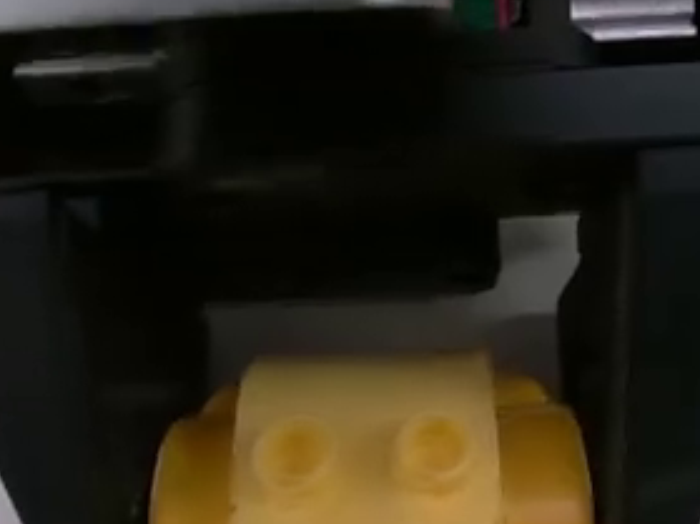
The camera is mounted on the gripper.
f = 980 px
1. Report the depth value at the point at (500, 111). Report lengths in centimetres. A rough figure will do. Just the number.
11
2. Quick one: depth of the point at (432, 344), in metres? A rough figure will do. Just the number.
0.17
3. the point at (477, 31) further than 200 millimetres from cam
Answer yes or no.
No.
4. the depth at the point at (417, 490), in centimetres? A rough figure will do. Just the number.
10
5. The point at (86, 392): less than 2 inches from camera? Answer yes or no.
No.
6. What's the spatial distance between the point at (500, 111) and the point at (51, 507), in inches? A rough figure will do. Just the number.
3
